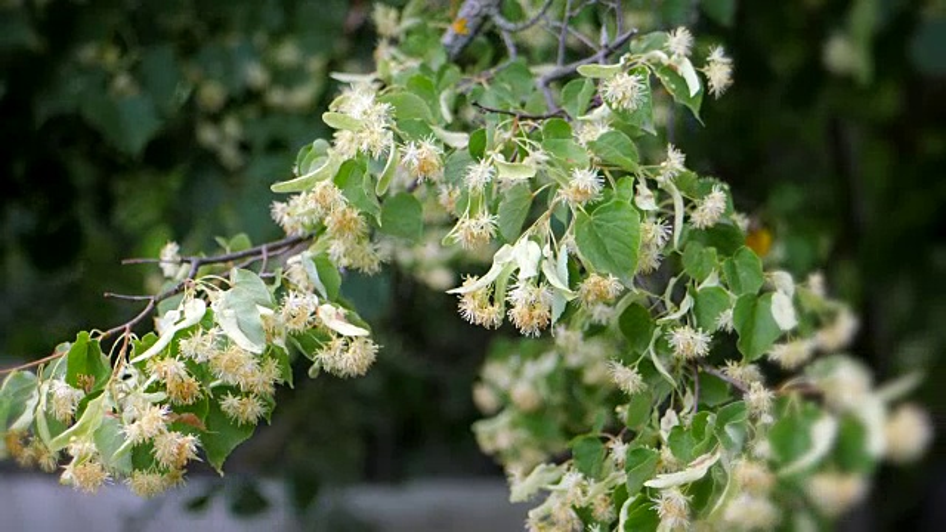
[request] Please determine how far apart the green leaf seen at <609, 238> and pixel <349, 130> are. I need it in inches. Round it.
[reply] 7in.
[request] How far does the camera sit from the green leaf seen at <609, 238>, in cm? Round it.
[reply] 111cm.
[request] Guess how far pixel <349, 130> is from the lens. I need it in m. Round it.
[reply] 1.17m.
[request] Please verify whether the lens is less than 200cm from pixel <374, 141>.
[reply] Yes.
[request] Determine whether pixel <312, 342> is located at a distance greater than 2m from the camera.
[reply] No.
